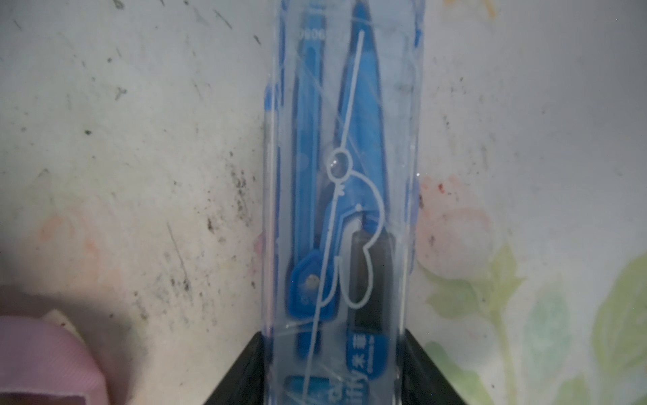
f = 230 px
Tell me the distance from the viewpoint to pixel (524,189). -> 9 cm
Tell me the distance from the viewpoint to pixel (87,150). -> 10 cm
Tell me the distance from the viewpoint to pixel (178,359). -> 10 cm
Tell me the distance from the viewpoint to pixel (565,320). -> 10 cm
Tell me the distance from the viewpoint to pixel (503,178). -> 9 cm
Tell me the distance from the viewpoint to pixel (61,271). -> 10 cm
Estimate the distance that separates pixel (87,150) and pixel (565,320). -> 21 cm
